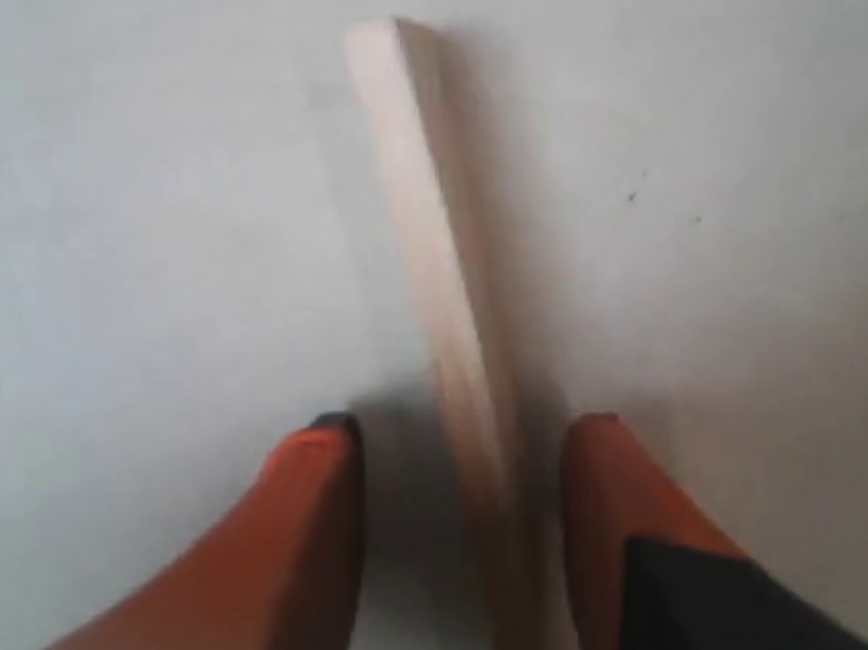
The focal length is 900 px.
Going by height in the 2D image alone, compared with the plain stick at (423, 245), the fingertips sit lower.
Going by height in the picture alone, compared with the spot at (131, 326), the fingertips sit lower.
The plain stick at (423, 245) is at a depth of 11.4 centimetres.
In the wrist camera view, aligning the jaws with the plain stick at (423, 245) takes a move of 0.6 centimetres to the left and 3.1 centimetres up.
